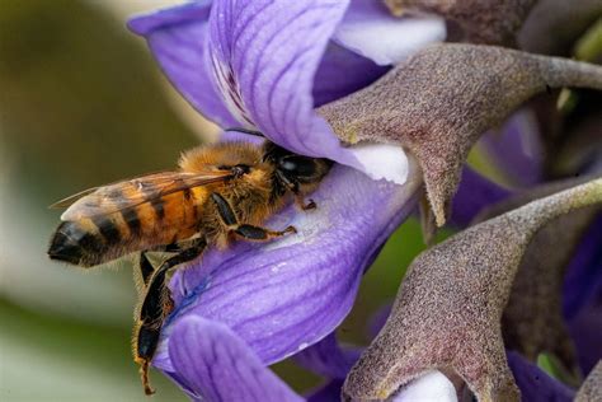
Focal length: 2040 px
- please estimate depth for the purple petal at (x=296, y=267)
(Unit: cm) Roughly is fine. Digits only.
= 9
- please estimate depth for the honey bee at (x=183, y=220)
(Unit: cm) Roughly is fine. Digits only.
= 9
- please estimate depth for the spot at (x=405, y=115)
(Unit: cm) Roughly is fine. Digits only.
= 9
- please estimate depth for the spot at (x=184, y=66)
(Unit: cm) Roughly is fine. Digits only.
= 10
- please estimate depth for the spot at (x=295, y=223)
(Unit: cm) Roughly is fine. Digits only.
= 9
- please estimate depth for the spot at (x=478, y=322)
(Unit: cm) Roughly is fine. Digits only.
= 9
